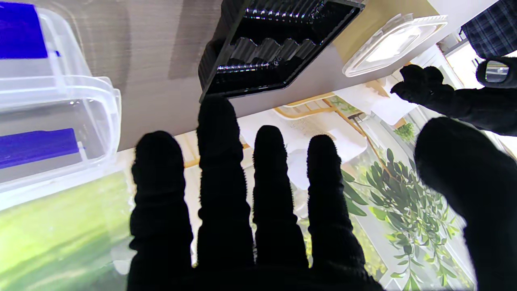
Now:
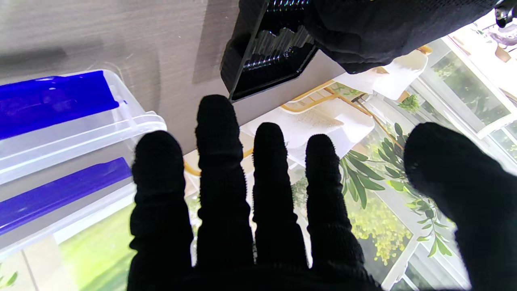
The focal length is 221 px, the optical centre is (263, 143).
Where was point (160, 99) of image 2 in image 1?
[129, 69]
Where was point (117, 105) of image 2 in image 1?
[46, 54]
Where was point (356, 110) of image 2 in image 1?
[350, 127]
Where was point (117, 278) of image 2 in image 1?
[46, 267]
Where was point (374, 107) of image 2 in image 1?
[369, 128]
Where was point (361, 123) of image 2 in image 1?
[354, 142]
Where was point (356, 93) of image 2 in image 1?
[354, 111]
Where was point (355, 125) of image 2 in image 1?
[347, 143]
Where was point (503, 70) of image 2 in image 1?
hidden
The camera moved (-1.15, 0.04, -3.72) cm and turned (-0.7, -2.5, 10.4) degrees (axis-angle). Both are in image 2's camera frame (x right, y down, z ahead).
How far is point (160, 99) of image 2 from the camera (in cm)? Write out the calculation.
In image 1: (129, 69)
Lens distortion: small
Corrected for the turn = (129, 69) rotated by (0.7, 2.5, -10.4) degrees = (130, 92)
Parallax in x = 130 - 160 = -30 px
Pixels from centre = 130 - 263 = -133 px
Depth = (focal length * move right - pixels from centre * move ahead) / parallax = (221 * (-1.15) - (-133) * (-3.72)) / (-30) = (-254.15 - 494.76) / (-30) = -748.91 / (-30) = 25.0 cm
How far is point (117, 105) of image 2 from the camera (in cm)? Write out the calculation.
In image 1: (46, 54)
Lens distortion: small
Corrected for the turn = (46, 54) rotated by (0.7, 2.5, -10.4) degrees = (51, 93)
Parallax in x = 51 - 117 = -66 px
Pixels from centre = 51 - 263 = -212 px
Depth = (focal length * move right - pixels from centre * move ahead) / parallax = (221 * (-1.15) - (-212) * (-3.72)) / (-66) = (-254.15 - 788.64) / (-66) = -1042.79 / (-66) = 15.8 cm
